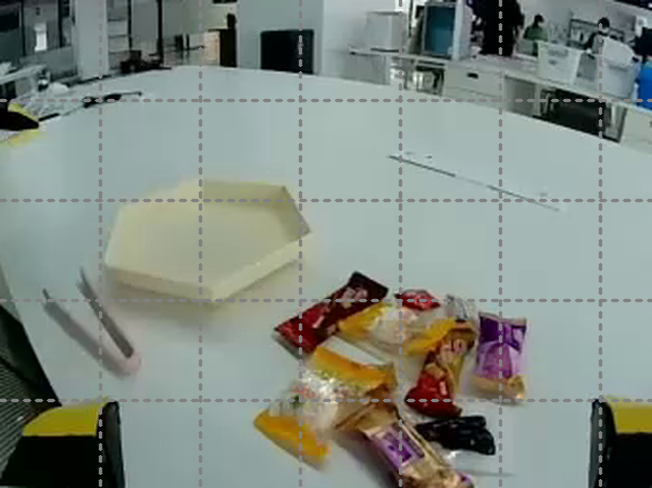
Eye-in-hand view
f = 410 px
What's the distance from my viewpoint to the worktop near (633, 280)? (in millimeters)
356 millimeters.
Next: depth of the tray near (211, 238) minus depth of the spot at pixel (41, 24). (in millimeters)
-4152 millimeters.
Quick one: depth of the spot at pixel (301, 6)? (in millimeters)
2766 millimeters.
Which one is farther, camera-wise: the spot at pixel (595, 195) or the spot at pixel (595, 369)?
The spot at pixel (595, 195).
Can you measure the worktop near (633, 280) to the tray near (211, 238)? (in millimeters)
467 millimeters.
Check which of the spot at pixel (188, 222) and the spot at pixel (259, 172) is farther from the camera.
The spot at pixel (259, 172).
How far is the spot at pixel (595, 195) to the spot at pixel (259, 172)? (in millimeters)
535 millimeters.
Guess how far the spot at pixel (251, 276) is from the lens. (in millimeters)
342 millimeters.
